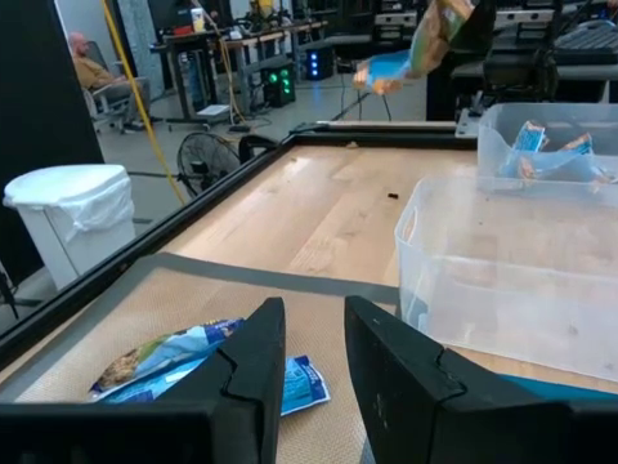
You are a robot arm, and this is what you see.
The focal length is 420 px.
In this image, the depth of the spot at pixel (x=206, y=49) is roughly 14ft.
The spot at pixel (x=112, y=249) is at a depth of 5ft.
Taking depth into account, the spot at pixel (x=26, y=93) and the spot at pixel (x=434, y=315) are 7ft apart.
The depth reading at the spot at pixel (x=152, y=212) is 9ft.
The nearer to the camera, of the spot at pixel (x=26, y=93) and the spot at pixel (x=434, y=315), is the spot at pixel (x=434, y=315).
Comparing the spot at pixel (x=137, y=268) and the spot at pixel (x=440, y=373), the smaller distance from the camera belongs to the spot at pixel (x=440, y=373).
